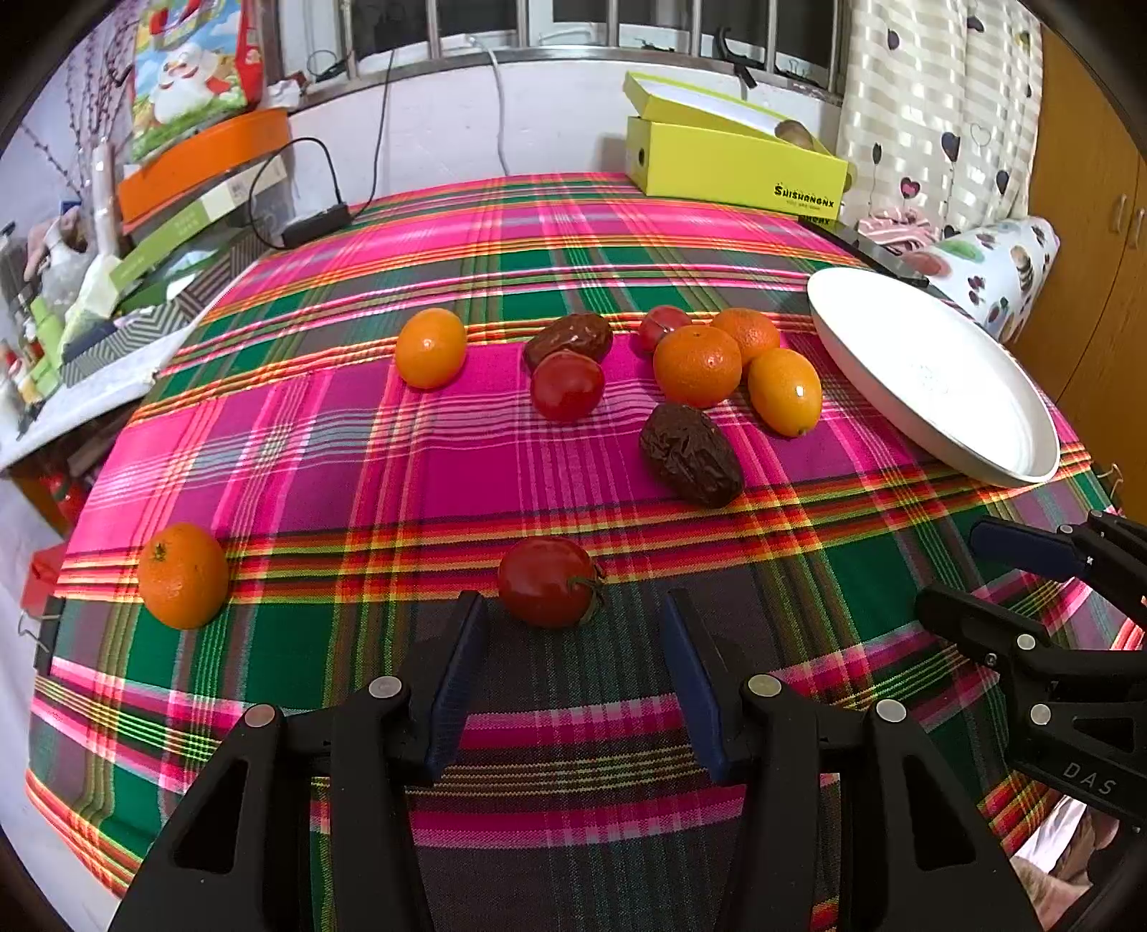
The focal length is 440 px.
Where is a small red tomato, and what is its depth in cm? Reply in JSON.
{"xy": [547, 581], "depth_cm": 11.2}
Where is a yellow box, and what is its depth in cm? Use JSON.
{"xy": [699, 143], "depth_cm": 37.0}
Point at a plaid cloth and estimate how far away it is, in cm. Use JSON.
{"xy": [356, 500], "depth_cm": 15.3}
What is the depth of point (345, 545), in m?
0.141
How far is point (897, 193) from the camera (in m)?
0.528
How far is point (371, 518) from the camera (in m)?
0.148
